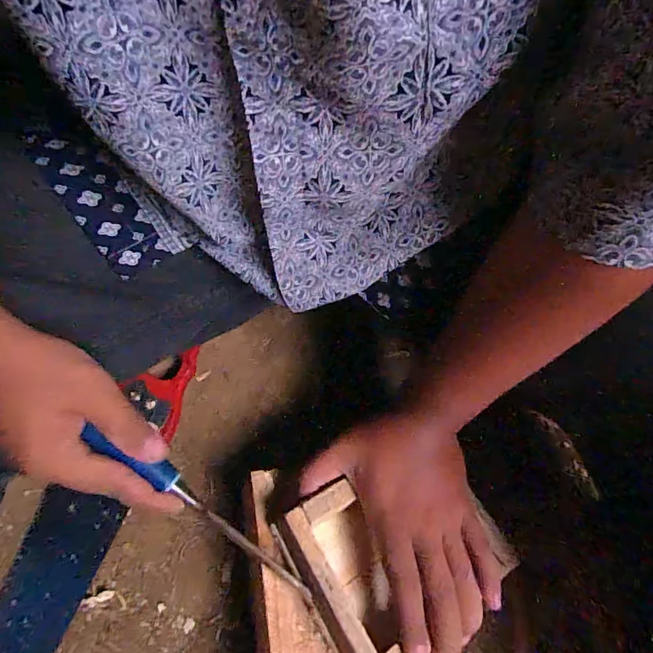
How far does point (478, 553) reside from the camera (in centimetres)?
33.3

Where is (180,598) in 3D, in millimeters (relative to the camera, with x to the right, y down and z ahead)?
(-121, 225, 372)

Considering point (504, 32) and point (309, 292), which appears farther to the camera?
point (309, 292)

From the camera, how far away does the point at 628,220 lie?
19.0 centimetres

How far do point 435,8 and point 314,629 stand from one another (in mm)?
369

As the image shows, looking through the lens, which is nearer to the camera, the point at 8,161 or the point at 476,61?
the point at 476,61

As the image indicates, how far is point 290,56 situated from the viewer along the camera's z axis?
7.83 inches

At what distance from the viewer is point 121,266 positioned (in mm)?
322

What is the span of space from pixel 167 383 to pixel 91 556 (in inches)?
6.12

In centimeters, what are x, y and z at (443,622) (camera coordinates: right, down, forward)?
(7.8, 19.8, 30.2)

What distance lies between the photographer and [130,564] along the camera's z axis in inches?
15.05

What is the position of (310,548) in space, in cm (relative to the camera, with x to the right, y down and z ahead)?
(-1.1, 15.4, 31.1)

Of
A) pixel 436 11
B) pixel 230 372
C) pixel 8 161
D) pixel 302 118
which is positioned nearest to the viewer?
pixel 436 11

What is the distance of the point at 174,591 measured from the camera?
1.227 ft

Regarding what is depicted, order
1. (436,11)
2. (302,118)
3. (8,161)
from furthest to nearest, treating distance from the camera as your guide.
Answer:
(8,161) > (302,118) > (436,11)

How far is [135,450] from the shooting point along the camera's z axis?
0.930 feet

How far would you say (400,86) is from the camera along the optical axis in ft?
0.662

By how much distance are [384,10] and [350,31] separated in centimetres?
1.4

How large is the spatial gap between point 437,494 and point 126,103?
0.319 metres

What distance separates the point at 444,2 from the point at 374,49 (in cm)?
3.1

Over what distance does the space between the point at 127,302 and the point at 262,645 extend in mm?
281

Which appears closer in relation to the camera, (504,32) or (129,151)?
(504,32)

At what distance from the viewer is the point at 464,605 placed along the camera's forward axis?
12.26 inches
